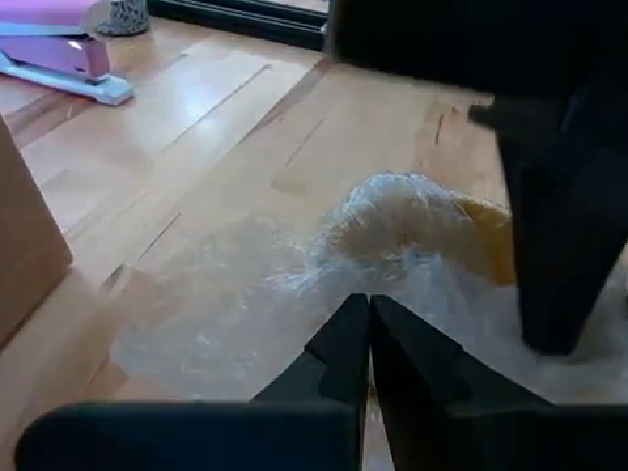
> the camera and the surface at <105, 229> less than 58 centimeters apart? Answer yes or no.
yes
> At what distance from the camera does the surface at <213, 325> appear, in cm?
22.2
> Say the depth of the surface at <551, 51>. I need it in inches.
2.9
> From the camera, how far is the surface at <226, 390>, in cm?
19.5
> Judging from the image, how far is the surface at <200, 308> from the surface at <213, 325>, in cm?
1.4
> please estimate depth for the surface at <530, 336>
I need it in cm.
12.3
